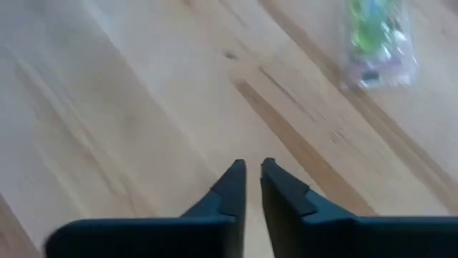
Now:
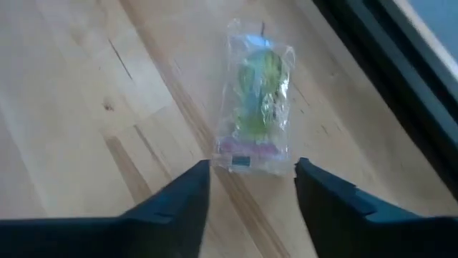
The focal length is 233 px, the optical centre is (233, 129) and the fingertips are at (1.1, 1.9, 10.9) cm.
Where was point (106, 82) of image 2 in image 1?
[222, 34]
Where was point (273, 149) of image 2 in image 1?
[398, 61]
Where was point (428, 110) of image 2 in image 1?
out of view
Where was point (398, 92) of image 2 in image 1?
out of view
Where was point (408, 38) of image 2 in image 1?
out of view
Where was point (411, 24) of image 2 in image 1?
out of view
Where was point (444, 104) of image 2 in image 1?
out of view
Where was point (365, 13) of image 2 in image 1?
out of view
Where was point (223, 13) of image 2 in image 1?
out of view
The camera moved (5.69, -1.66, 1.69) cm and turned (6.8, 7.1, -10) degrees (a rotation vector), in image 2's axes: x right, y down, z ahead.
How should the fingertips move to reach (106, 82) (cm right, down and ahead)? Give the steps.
Same point in image 1: (222, 34)
Lens distortion: small
With the camera's turn undone = (222, 34) rotated by (-6.8, -7.1, 10) degrees = (208, 61)
Disparity in x = 208 - 106 = 102 px
Pixels from centre = 208 - 233 = -25 px
Depth = (focal length * move right - pixels from centre * move ahead) / disparity = (233 * 5.69 - (-25) * 1.69) / 102 = (1325.77 - (-42.25)) / 102 = 1368.02 / 102 = 13.4 cm
Right of the camera = (x - centre x) * depth / focal length = (106 - 233) * 13.4 / 233 = -7.3 cm
Down from the camera = (y - centre y) * depth / focal length = (82 - 129) * 13.4 / 233 = -2.7 cm
Offset = (right, down, depth) - fingertips = (-7.3, -2.7, 13.4) - (1.1, 1.9, 10.9) = (-8.4, -4.6, 2.5) cm
Between the fingers? no
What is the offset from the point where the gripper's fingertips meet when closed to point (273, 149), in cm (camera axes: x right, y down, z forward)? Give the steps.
Same point in image 1: (398, 61)
Lens distortion: small
With the camera's turn undone = (398, 61) rotated by (-6.8, -7.1, 10) degrees = (361, 118)
Disparity in x = 361 - 273 = 88 px
Pixels from centre = 361 - 233 = 128 px
Depth = (focal length * move right - pixels from centre * move ahead) / disparity = (233 * 5.69 - 128 * 1.69) / 88 = (1325.77 - 216.32) / 88 = 1109.45 / 88 = 12.6 cm
Right of the camera = (x - centre x) * depth / focal length = (273 - 233) * 12.6 / 233 = 2.2 cm
Down from the camera = (y - centre y) * depth / focal length = (149 - 129) * 12.6 / 233 = 1.1 cm
Offset = (right, down, depth) - fingertips = (2.2, 1.1, 12.6) - (1.1, 1.9, 10.9) = (1.1, -0.8, 1.7) cm
Between the fingers? no
